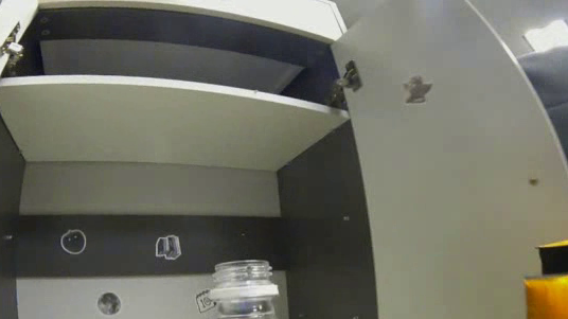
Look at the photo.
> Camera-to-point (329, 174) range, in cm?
54.5 cm
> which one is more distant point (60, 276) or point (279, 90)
point (279, 90)
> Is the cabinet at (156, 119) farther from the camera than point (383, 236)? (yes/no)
yes
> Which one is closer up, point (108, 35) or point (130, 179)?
point (108, 35)
